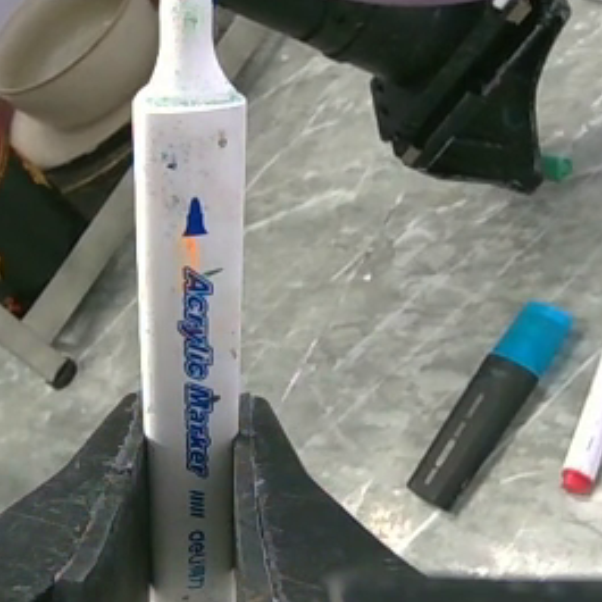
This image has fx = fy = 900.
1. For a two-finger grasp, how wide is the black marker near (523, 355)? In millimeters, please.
26 mm.
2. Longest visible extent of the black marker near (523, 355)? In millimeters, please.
105 mm.
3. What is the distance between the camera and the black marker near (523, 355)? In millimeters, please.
401 mm.
